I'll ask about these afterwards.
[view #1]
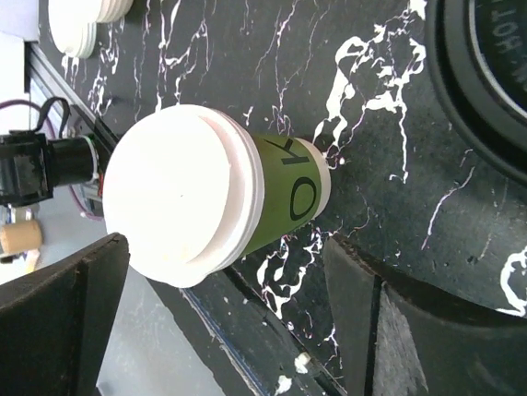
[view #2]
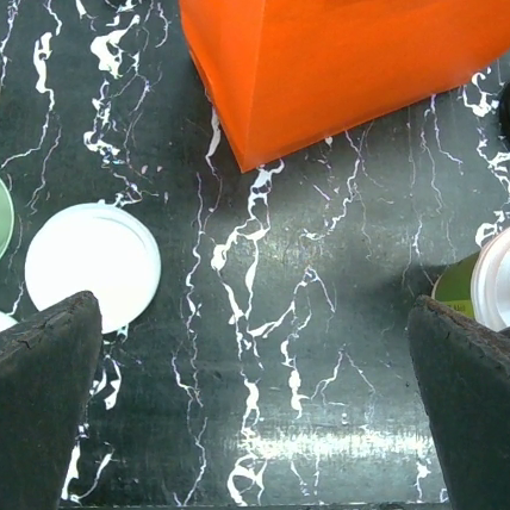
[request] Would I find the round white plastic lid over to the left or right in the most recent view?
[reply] left
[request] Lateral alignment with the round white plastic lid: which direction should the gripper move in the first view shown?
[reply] left
